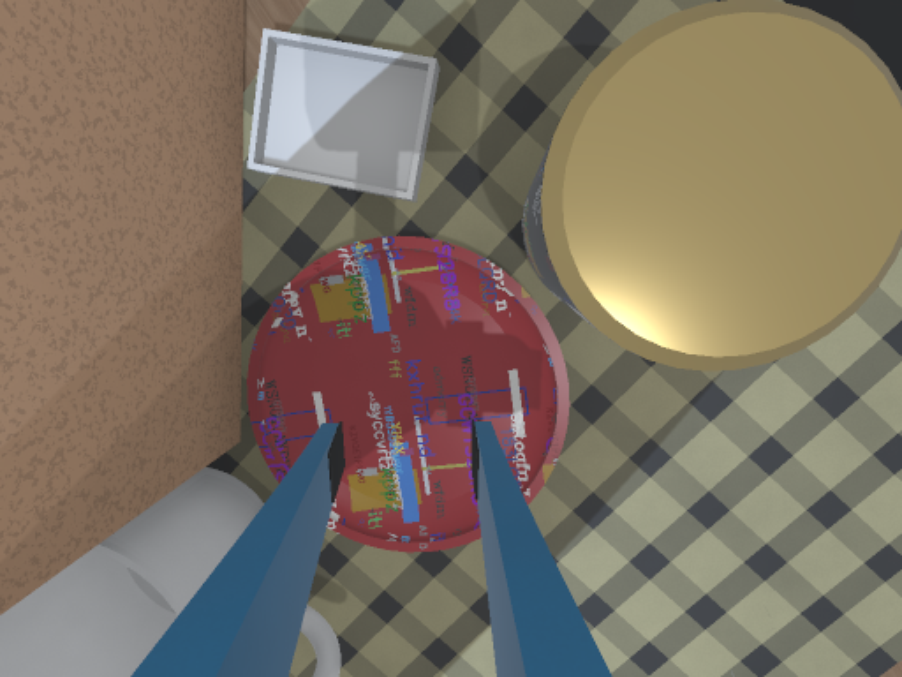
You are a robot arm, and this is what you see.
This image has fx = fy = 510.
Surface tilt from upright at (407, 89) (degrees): 90
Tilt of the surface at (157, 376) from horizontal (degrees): 90
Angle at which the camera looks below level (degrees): 79
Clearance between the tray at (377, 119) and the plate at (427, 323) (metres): 0.014
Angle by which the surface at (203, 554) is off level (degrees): 88
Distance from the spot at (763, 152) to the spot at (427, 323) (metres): 0.144
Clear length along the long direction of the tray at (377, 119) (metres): 0.064
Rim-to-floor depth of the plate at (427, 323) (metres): 0.008
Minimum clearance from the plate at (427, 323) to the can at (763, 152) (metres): 0.007
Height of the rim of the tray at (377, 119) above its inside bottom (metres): 0.008
